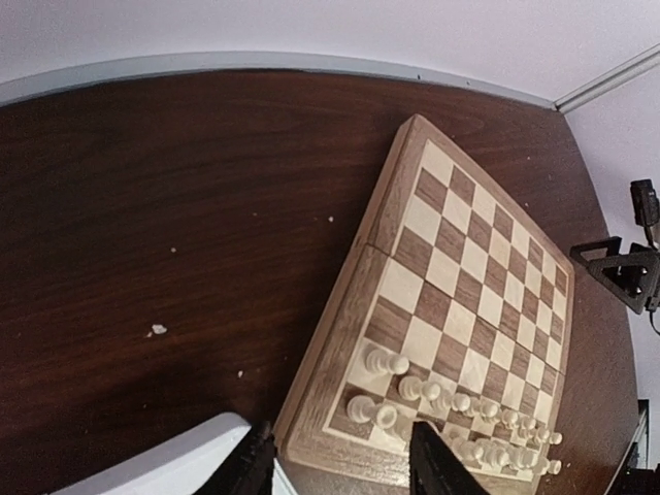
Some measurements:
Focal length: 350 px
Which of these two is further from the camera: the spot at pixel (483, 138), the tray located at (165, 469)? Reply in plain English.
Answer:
I'd go with the spot at pixel (483, 138).
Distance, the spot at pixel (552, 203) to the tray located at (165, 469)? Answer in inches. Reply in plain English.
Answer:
20.4 inches
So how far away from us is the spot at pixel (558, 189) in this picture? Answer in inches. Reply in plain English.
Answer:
Around 17.9 inches.
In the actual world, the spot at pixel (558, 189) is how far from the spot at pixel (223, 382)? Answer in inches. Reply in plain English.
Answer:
roughly 20.3 inches
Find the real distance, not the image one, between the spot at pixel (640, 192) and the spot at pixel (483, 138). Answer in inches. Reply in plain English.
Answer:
Around 8.1 inches, point to point.
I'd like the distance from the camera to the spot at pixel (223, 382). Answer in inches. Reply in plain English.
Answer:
About 7.4 inches.
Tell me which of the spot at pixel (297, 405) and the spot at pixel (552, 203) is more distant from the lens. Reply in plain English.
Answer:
The spot at pixel (552, 203) is more distant.
